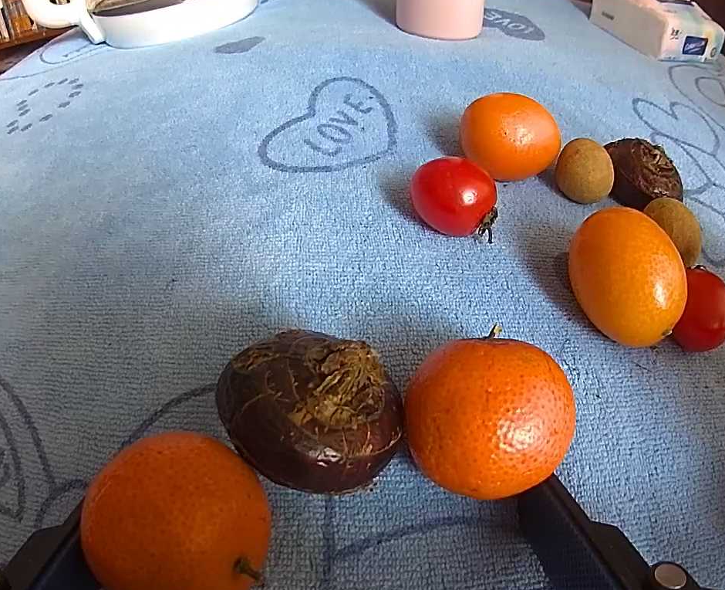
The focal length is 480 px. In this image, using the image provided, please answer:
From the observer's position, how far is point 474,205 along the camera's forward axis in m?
0.151

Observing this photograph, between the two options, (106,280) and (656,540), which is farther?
(106,280)

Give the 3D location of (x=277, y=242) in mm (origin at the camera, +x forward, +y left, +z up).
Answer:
(158, 29, 18)

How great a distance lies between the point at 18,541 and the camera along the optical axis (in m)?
0.087

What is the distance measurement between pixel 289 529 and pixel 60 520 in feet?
0.200

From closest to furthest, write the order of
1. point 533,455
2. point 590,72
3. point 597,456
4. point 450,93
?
1. point 533,455
2. point 597,456
3. point 450,93
4. point 590,72

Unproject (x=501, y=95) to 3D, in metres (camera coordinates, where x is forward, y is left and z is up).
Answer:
(0.176, -0.057, 0.082)

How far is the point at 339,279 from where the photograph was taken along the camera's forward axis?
0.491 feet

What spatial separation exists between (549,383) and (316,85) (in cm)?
19.9

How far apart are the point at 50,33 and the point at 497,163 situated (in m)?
1.660

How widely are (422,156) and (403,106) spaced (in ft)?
0.139

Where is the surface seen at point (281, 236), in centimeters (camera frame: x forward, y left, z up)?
(16.0, 2.7, 2.0)

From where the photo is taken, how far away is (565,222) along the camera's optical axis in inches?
6.85

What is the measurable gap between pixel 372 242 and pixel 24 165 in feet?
0.598

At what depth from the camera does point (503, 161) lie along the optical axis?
17.4 cm

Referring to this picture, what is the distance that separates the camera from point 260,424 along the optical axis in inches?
3.47

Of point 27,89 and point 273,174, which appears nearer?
point 273,174

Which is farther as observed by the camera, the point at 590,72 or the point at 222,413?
the point at 590,72

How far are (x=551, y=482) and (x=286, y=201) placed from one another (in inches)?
5.10

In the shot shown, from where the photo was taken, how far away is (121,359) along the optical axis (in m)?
0.126

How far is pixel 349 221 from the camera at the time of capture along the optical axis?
0.546 feet

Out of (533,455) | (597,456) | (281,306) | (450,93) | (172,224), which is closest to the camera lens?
(533,455)

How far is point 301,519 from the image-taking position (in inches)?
3.97
